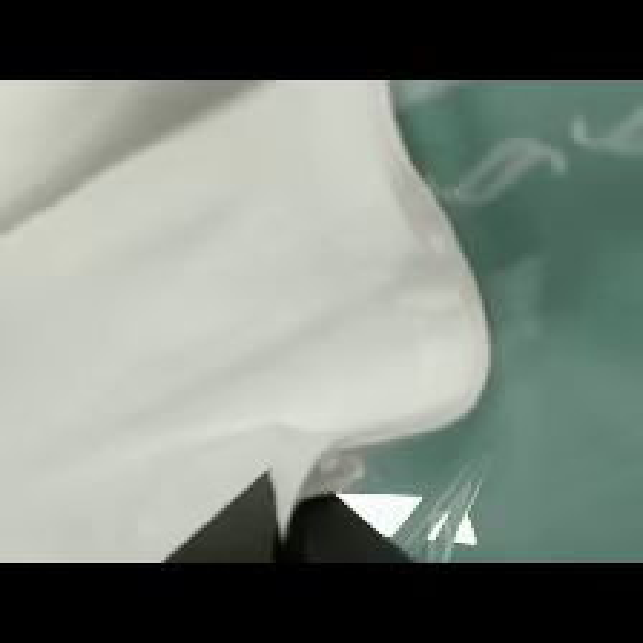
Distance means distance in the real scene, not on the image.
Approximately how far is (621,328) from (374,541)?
7.6 cm

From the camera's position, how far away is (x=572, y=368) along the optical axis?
0.165 meters

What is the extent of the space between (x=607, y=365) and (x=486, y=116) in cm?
6.6

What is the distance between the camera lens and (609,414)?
0.165 m

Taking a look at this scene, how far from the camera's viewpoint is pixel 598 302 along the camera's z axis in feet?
0.505

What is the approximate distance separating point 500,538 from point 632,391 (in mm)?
68

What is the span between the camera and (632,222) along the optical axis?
14.1cm

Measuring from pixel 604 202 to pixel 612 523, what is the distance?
8.8cm

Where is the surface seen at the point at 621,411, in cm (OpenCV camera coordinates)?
(8.4, 1.3, 16.2)

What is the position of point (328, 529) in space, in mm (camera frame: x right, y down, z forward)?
(11, 39, 147)

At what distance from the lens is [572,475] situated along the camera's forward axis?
0.587ft

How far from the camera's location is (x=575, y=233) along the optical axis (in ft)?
0.491

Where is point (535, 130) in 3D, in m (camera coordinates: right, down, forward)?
(0.056, -0.049, 0.143)

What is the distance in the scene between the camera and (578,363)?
0.164 m

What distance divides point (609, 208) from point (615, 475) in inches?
2.78

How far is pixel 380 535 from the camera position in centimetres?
14.4

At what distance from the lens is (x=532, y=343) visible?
0.169 meters
